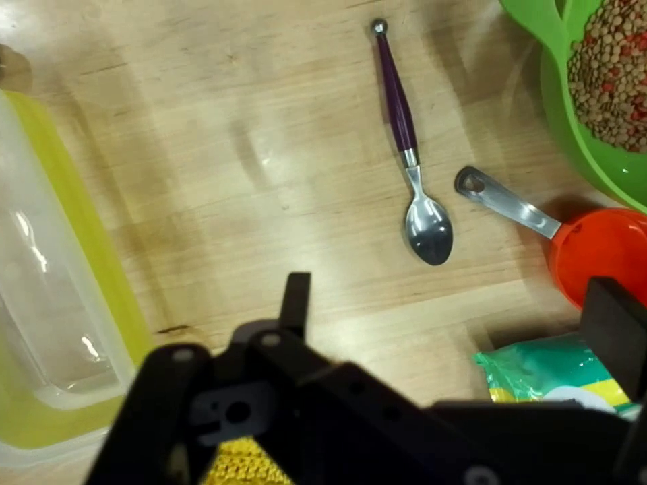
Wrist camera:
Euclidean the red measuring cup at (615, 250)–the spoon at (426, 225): 13.5 centimeters.
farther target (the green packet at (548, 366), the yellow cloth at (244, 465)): The yellow cloth.
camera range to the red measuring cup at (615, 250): 33.5 centimeters.
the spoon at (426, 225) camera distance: 34.2 centimeters.
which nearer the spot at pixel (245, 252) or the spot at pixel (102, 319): The spot at pixel (102, 319).
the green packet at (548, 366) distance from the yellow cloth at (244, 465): 23.4 centimeters.
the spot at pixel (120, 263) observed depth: 37.2 centimeters.
